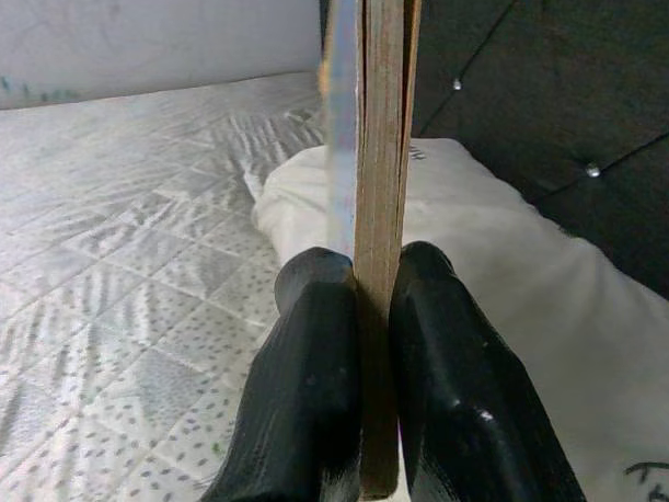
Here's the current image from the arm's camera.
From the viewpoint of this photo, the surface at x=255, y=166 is 0.90 metres away.
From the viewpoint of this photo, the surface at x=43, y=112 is 1.14 metres away.
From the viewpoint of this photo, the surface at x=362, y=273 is 0.08 metres away.
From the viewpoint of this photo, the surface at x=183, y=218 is 0.76 metres away.
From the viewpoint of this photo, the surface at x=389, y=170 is 0.08 metres away.
